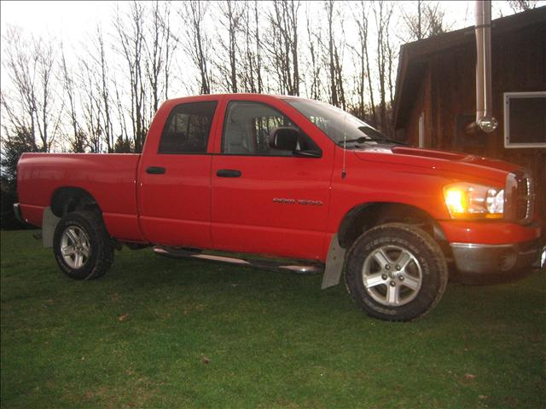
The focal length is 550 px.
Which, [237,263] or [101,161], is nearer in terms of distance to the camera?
[237,263]

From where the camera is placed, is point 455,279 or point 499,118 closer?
point 455,279

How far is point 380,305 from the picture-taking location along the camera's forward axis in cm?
471

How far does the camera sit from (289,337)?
177 inches

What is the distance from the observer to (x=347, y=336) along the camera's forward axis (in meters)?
4.48

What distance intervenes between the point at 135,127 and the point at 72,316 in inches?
117

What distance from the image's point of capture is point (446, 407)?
3.20m

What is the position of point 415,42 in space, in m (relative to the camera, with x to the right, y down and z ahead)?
(2.22, -2.53, 8.52)

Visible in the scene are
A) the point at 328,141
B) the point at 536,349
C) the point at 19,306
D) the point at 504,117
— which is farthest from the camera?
the point at 504,117

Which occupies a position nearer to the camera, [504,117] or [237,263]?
[237,263]

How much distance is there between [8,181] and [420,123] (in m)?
9.83

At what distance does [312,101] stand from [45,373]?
3623 mm

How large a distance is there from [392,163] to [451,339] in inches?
59.8

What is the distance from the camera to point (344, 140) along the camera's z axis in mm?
5105

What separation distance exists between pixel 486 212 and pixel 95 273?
462 centimetres

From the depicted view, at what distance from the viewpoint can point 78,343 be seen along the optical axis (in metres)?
4.58

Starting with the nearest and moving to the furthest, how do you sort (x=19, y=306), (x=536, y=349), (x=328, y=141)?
(x=536, y=349) < (x=328, y=141) < (x=19, y=306)

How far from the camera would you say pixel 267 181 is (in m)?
5.24

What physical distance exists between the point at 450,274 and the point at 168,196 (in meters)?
2.97

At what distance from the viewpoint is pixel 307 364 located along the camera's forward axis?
154 inches

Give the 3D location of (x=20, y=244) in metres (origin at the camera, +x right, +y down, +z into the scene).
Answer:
(-5.15, 0.82, 11.16)

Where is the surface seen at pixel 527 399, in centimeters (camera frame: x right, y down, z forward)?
(152, 116, 327)

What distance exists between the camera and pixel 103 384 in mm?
3738
